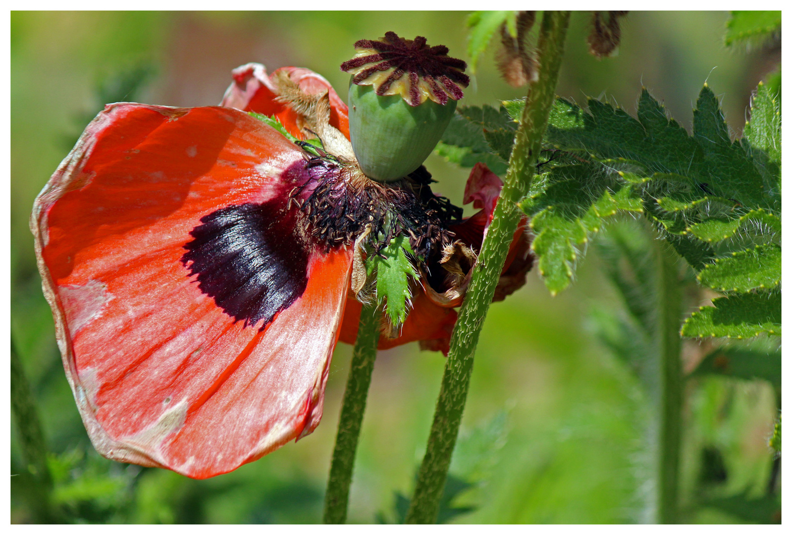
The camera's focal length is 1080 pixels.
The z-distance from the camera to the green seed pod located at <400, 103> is 19.6 centimetres.
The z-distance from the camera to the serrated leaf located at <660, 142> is 20.4 centimetres.
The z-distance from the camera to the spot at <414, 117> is 19.6 centimetres.
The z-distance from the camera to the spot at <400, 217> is 20.7 centimetres.
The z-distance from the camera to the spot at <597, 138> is 20.1 centimetres.
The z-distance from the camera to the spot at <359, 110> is 20.0 centimetres.
